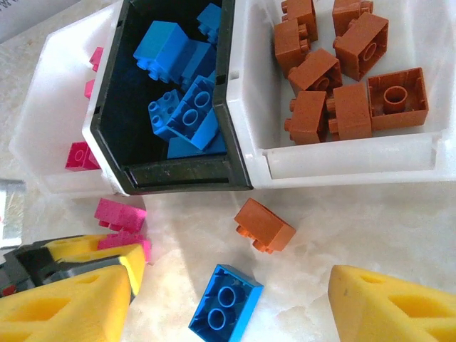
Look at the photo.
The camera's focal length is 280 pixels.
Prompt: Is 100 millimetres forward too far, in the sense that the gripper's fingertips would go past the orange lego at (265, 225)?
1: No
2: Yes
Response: 2

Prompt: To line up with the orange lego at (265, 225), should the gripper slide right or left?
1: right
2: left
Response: 1

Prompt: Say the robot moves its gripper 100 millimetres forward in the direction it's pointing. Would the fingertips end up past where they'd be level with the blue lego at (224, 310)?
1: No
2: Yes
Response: 2

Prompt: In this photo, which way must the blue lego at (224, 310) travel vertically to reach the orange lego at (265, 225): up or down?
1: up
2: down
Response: 1

